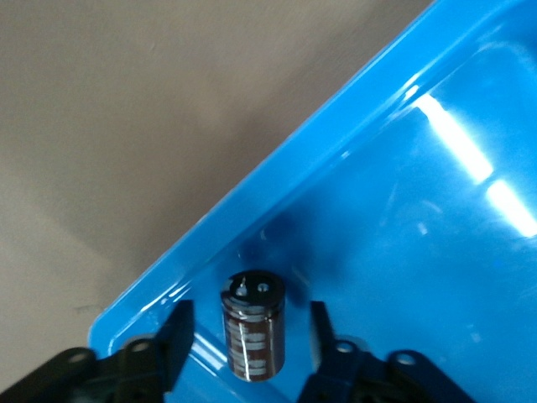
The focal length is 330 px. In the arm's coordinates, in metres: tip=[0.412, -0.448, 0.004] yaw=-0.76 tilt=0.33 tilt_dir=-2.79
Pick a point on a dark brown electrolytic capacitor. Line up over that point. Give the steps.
Dark brown electrolytic capacitor: at (253, 322)
Spot straight below the gripper: (250, 328)
Offset right in the picture ≈ 0.008 m
Offset up in the picture ≈ 0.028 m
Picture right, in the arm's axes = (cos(yaw), sin(yaw)) = (cos(-0.76), sin(-0.76)) = (0.725, -0.689)
Picture up, in the arm's axes = (-sin(yaw), cos(yaw)) = (0.689, 0.725)
Move = offset right · picture right + offset up · picture up = 0.008 · (0.725, -0.689) + 0.028 · (0.689, 0.725) = (0.025, 0.015) m
New position = tip + move = (0.412, -0.448) + (0.025, 0.015) = (0.437, -0.433) m
Length of the move = √(0.025² + 0.015²) = 0.029 m
Lined up before the move (within 0.02 m)? 0.029 ≥ 0.02, so no
